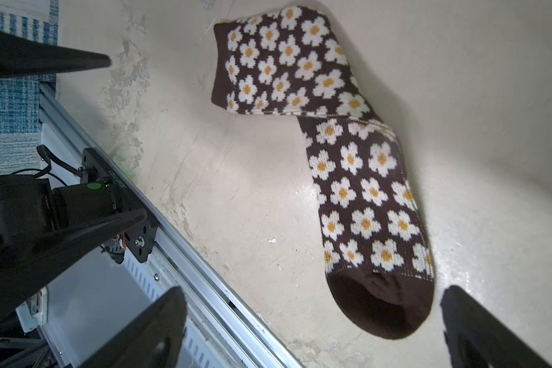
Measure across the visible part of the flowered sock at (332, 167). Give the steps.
Real size ≈ 26.1 cm
Edges: (245, 19), (422, 320)
Size in the image = √((422 − 245)² + (320 − 19)²) = 349 px
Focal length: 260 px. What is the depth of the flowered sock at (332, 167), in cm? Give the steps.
Depth = focal length × real size ÷ size in the image = 260 × 26.1 ÷ 349 = 19.4 cm
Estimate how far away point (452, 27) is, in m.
0.16
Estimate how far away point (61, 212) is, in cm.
32.5
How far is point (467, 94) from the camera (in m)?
0.16
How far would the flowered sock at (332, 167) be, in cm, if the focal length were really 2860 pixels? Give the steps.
Depth = focal length × real size ÷ size in the image = 2860 × 26.1 ÷ 349 = 213.9 cm
